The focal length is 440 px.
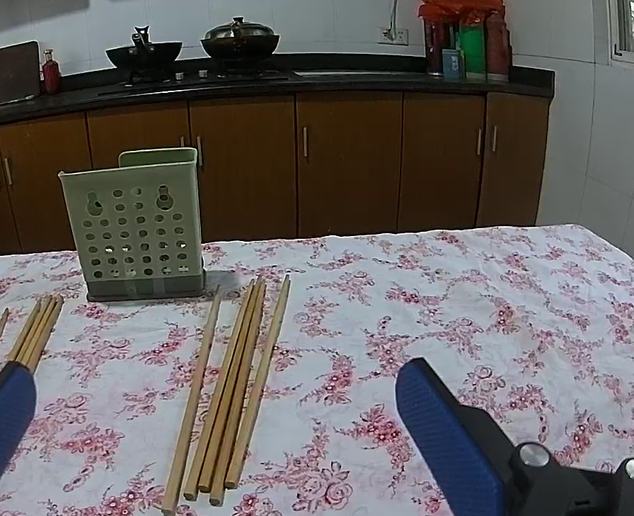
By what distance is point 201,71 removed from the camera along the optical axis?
1528 millimetres

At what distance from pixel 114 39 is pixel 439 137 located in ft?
5.005

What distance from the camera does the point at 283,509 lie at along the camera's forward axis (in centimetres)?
22.8

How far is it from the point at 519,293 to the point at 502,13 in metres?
1.964

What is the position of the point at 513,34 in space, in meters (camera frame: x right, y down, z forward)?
(1.050, -1.074, 1.824)

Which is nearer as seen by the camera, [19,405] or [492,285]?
[19,405]

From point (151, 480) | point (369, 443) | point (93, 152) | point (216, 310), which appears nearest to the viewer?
point (151, 480)

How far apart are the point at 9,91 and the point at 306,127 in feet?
4.826

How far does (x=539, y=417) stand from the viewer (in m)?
0.294

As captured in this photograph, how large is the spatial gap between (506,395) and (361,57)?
78.38 inches

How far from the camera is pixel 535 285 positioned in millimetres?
483

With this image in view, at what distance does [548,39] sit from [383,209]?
3.698 feet

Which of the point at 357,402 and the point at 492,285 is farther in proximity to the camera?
the point at 492,285

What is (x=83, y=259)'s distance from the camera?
397mm

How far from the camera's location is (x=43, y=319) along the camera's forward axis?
1.211 ft

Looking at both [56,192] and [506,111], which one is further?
[506,111]

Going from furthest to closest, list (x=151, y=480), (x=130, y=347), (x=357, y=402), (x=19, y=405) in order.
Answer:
(x=130, y=347) > (x=357, y=402) > (x=151, y=480) > (x=19, y=405)

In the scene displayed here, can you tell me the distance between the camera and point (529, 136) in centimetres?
173.0

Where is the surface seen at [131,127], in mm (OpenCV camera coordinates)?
(-646, -469, 1394)

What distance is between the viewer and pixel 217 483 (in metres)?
0.238

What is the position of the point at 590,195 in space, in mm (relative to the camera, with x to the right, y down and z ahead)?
(1165, -240, 1546)

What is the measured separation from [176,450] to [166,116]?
1382 mm

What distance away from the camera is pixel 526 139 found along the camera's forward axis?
1.733 m
